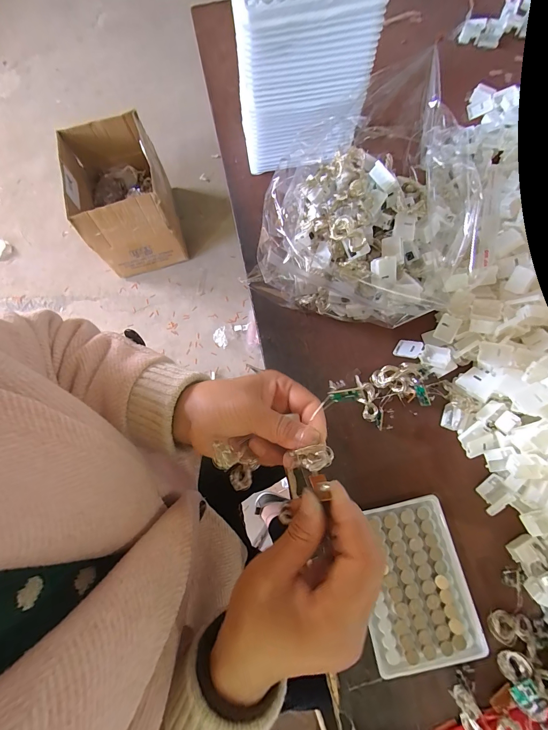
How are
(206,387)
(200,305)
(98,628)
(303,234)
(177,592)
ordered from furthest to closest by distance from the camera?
(200,305) > (303,234) > (206,387) > (177,592) > (98,628)

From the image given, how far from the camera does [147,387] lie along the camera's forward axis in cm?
26.4

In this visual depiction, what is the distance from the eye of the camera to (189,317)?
3.830 feet

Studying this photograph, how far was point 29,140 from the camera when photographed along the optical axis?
126.9cm

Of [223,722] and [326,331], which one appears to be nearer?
[223,722]

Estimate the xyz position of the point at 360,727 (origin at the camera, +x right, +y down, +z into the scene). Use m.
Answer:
(0.074, 0.309, 0.266)

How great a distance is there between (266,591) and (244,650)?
0.033 meters

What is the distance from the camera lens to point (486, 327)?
29.7cm

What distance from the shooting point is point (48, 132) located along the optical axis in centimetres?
124.7

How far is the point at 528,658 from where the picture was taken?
265mm

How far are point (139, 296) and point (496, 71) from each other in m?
1.137

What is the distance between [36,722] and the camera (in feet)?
0.415

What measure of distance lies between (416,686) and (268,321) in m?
0.365

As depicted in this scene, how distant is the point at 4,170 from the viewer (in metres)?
1.347

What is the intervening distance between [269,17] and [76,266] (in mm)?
1285

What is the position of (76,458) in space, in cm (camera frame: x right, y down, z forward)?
(-12.8, 6.0, 20.2)

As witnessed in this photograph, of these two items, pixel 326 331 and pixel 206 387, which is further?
pixel 326 331

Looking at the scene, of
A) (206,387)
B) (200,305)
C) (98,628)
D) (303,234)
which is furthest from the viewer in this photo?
(200,305)

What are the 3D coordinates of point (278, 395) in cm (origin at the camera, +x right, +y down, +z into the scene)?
(0.4, 2.4, 25.1)

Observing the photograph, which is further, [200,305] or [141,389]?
[200,305]

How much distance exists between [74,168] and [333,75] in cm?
117.3

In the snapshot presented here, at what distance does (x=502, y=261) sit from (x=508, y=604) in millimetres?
327

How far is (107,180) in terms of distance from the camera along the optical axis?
113.2 cm
